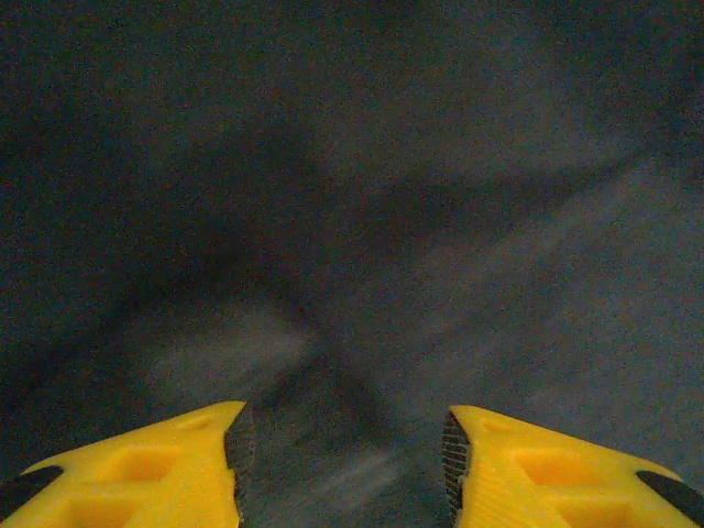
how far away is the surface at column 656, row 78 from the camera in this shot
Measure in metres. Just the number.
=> 0.157
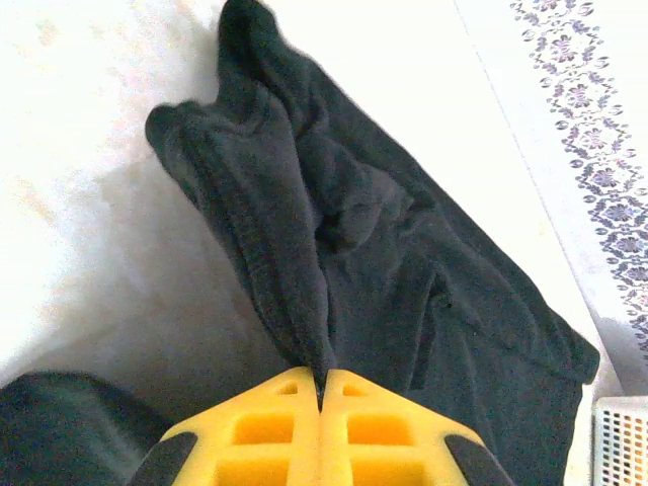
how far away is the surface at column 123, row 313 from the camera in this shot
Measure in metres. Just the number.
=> 0.211
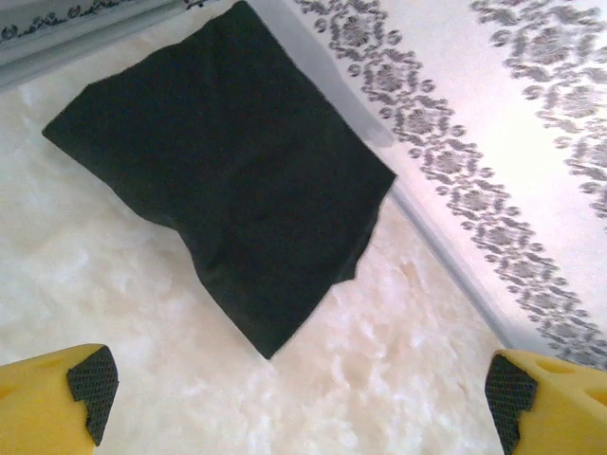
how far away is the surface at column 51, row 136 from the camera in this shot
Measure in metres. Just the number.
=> 0.237
